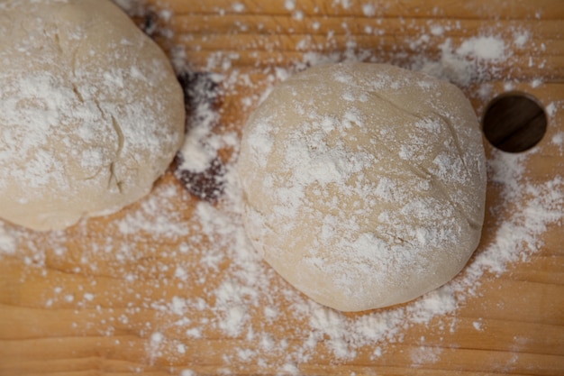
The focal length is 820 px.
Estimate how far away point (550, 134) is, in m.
0.421
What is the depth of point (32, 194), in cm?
38.6
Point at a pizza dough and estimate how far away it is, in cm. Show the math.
Position in the image: (364, 184)
Edge pixels: (247, 124), (477, 242)
Apparent size = √((477 − 247)² + (242 − 124)²) = 259 px
True size ≈ 12.0 cm
Distance = focal length × true size / apparent size = 820 × 12.0 / 259 = 38.0 cm
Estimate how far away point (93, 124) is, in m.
0.383
